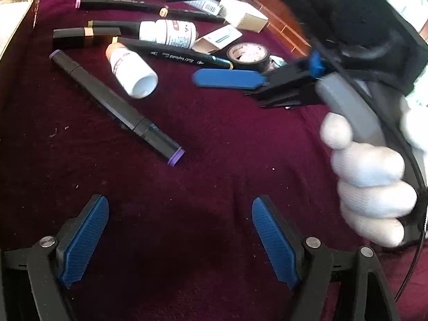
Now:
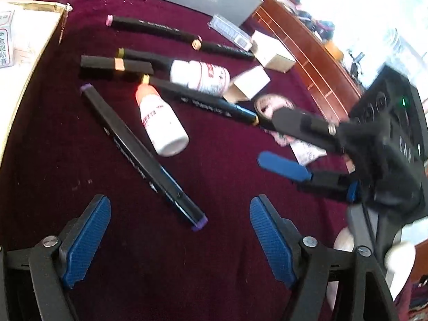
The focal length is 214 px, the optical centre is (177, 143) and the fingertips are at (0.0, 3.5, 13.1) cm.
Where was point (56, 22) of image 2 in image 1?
[28, 6]
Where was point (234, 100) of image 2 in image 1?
[206, 51]
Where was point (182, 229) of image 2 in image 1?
[161, 169]
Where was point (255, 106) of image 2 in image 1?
[228, 55]
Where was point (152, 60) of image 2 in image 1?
[120, 26]
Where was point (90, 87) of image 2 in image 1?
[59, 52]
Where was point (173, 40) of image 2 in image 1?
[141, 12]
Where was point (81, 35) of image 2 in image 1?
[53, 20]
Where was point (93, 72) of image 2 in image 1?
[65, 43]
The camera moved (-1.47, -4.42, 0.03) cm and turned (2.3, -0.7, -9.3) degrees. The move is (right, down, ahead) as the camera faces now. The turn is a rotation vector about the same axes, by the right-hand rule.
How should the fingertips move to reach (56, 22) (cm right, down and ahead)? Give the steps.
Match in image 1: (28, 6)
Lens distortion: too large to triangulate
Estimated depth ~ 14.8 cm
Right of the camera ~ -11.0 cm
Down from the camera ~ -11.0 cm
Offset = (right, down, depth) - fingertips = (-11.0, -11.0, 14.8) - (0.0, 3.5, 13.1) = (-11.0, -14.5, 1.7) cm
Between the fingers? no
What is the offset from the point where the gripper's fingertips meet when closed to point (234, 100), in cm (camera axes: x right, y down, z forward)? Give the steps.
Match in image 1: (206, 51)
Lens distortion: too large to triangulate
Estimated depth ~ 25.9 cm
Right of the camera ~ 7.2 cm
Down from the camera ~ -5.4 cm
Offset = (right, down, depth) - fingertips = (7.2, -5.4, 25.9) - (0.0, 3.5, 13.1) = (7.2, -8.9, 12.8) cm
Between the fingers? no
